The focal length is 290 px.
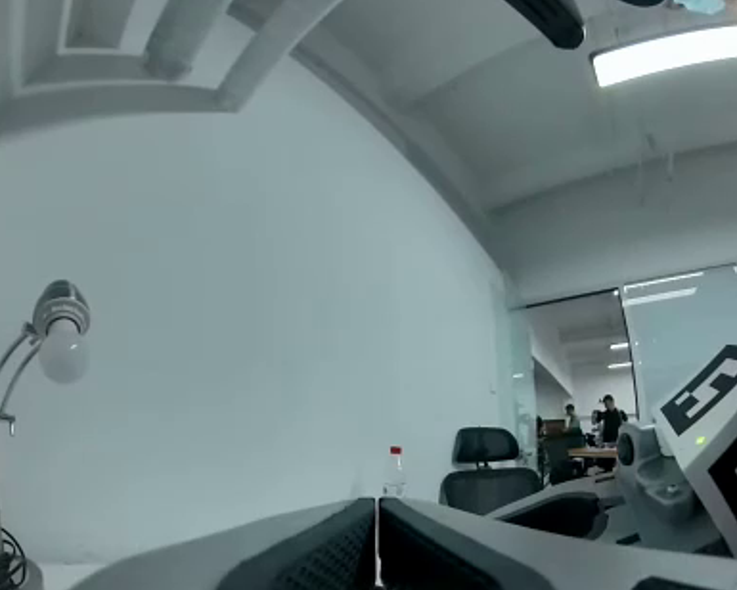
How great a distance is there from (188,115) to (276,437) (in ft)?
2.76

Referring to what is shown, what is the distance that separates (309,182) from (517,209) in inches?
104.05

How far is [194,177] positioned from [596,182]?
3.28 metres

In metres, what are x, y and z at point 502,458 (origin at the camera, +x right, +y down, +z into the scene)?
(0.663, 0.776, 1.178)

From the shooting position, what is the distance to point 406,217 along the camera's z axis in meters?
1.34

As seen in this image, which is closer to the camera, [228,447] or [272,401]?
[228,447]

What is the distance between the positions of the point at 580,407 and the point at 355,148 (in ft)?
17.27

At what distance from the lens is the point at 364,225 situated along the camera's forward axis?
1073 millimetres

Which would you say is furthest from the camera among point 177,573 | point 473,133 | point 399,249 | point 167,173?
point 473,133

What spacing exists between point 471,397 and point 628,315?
5.728 feet

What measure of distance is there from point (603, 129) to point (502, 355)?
7.036ft

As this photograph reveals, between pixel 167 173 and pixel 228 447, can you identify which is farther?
pixel 167 173

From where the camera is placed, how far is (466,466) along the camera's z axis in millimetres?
1184

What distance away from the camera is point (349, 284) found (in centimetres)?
92.0

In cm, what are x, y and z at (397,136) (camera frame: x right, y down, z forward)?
(17.9, -103.6, 184.0)

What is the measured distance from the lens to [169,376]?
475mm

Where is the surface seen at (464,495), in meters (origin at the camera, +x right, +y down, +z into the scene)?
(0.420, 0.848, 1.014)

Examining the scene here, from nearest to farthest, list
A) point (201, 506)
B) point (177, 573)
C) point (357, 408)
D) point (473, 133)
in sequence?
1. point (177, 573)
2. point (201, 506)
3. point (357, 408)
4. point (473, 133)

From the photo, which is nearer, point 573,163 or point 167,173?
point 167,173

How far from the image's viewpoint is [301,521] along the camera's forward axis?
7.4cm

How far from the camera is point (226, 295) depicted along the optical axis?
614 millimetres

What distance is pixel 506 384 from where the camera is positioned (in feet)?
6.23

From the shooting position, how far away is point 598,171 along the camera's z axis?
233.9 cm
